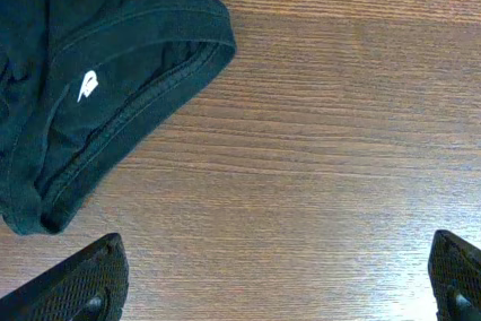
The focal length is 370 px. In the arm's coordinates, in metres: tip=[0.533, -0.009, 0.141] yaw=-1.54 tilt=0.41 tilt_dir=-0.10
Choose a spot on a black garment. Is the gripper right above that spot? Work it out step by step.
Black garment: at (70, 51)
Spot straight below the gripper: (267, 161)
Gap right in the image ~ -0.108 m
Gap up in the image ~ 0.065 m
Image right, in the arm's axes = (cos(yaw), sin(yaw)) = (cos(-1.54), sin(-1.54)) = (0.031, -1.000)
Image up, in the arm's axes = (-sin(yaw), cos(yaw)) = (1.000, 0.031)
Move = gap right * image right + gap up * image up = -0.108 * (0.031, -1.000) + 0.065 * (1.000, 0.031) = (0.062, 0.110) m
New position = tip + move = (0.533, -0.009) + (0.062, 0.110) = (0.595, 0.101) m
Length of the move = sqrt(0.062**2 + 0.110**2) = 0.126 m
Lined up (within 0.02 m)? 0.126 >= 0.02, so no
